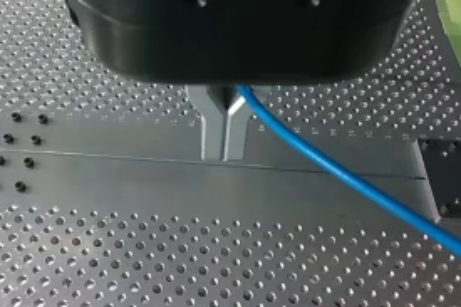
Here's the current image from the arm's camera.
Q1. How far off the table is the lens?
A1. 439 millimetres

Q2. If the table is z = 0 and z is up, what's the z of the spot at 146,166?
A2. 0 millimetres

